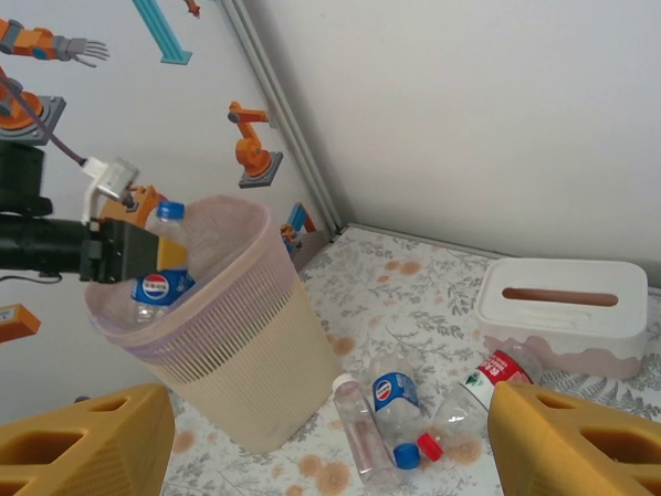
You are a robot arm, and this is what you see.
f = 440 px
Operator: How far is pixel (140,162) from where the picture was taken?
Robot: Roughly 75.8 cm.
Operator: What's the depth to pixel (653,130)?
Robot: Roughly 51.5 cm.
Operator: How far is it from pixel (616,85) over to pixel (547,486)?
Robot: Roughly 58.3 cm.
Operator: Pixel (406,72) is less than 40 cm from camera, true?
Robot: No.
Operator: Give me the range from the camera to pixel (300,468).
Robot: Roughly 59.6 cm.
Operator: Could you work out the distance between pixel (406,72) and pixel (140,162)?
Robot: Roughly 47.8 cm.
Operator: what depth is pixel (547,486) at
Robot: Roughly 7.1 cm.
